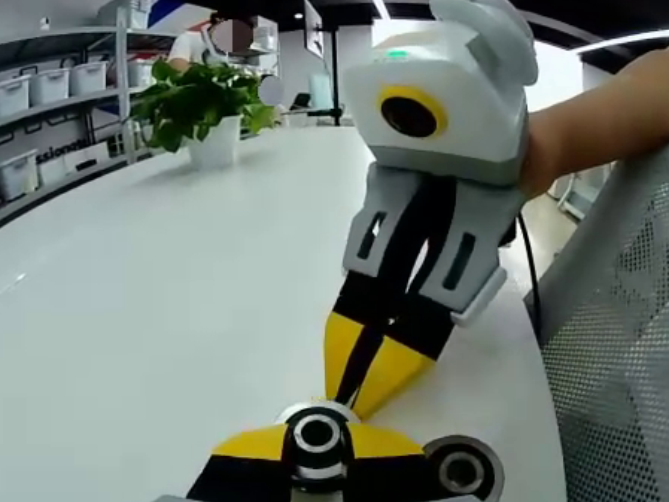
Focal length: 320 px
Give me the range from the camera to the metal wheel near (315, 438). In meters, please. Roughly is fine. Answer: 0.12 meters
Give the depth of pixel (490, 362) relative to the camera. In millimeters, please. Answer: 174 millimeters
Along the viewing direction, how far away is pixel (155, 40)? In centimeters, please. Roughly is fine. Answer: 214 centimeters
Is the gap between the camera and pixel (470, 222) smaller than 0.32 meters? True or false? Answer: True
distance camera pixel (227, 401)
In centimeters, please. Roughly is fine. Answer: 15 centimeters
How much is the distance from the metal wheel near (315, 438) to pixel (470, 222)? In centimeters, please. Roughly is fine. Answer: 12 centimeters
